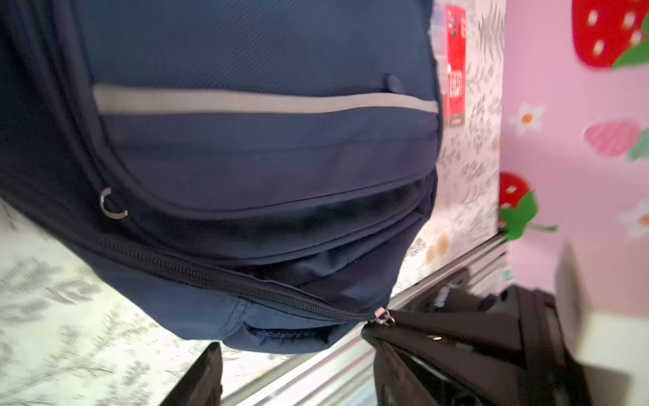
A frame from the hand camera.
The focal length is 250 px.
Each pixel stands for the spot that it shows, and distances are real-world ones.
Q1. Distance between the spot at pixel (210,359) and the spot at pixel (232,146) please
A1. 91 millimeters

Q2. Which one is more in the foreground, the spot at pixel (210,359) or the spot at pixel (458,169)?
A2. the spot at pixel (210,359)

Q3. I need the actual distance from the spot at pixel (108,85) to the spot at pixel (465,287), not the on-screen one.
A3. 575 millimeters

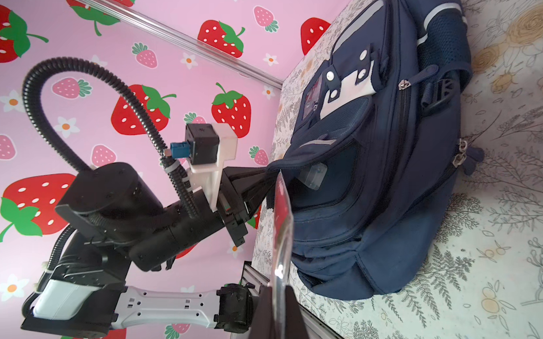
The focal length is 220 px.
Q4. Distance between the spot at pixel (418,188) and the spot at pixel (251,263) please
A4. 714 millimeters

Q5. Which one is more in the foreground, the spot at pixel (350,113) or the spot at pixel (416,217)?
A5. the spot at pixel (416,217)

Q6. I need the actual distance from the spot at pixel (416,217) to the spot at pixel (56,302), not the on-screen one.
A6. 467 millimeters

